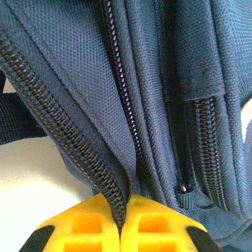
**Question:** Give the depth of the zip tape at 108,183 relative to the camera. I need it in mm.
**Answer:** 64 mm

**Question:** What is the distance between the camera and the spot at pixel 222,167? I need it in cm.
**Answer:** 8.2 cm

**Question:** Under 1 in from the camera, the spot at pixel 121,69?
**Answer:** no

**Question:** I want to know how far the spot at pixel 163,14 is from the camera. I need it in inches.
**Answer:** 2.8 in

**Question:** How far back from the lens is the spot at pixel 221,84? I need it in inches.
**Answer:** 2.7 in

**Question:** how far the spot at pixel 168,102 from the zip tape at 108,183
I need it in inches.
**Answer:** 1.5 in

